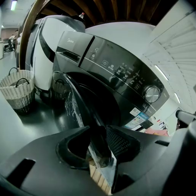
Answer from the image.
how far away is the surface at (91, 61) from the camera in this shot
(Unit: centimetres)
Roughly 18.5 centimetres
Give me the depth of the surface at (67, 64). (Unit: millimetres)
Roughly 221 millimetres
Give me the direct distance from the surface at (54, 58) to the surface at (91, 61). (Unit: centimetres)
Roughly 24.4 centimetres
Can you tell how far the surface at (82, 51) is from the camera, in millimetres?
Roughly 176 millimetres
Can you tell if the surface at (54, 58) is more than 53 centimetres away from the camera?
No
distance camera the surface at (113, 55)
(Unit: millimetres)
Roughly 159 millimetres
